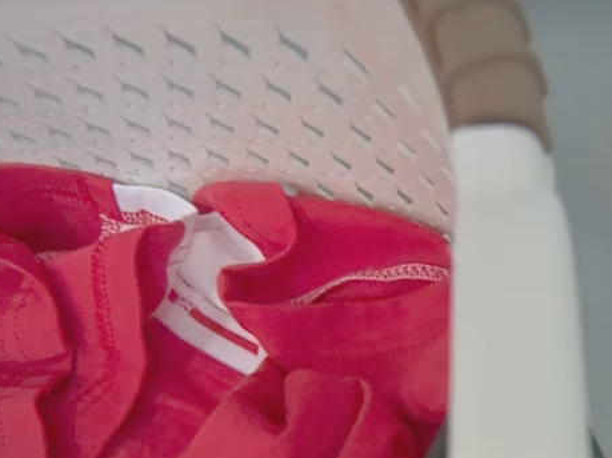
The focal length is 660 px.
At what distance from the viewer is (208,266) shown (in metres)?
0.199

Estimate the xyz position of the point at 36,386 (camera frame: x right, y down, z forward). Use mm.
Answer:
(-72, 44, 202)

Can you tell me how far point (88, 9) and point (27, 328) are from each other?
0.094m

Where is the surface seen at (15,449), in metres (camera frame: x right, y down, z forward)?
(-0.078, 0.061, 0.200)

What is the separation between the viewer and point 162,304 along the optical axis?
202 mm

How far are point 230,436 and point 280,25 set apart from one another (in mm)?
95

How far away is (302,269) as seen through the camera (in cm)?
18.5

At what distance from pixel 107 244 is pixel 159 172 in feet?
0.078

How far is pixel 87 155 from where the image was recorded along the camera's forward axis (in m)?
0.202

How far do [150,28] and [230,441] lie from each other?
0.093m

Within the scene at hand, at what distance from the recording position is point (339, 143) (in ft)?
0.540

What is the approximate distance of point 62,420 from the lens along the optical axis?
201mm

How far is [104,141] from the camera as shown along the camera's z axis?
19.5 centimetres

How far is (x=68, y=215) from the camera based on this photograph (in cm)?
21.4

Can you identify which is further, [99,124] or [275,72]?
[99,124]

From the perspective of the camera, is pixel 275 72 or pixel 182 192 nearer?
pixel 275 72

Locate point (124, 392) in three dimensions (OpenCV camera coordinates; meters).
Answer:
(-0.048, 0.045, 0.195)

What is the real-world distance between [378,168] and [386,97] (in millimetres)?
24

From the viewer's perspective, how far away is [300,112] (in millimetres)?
162
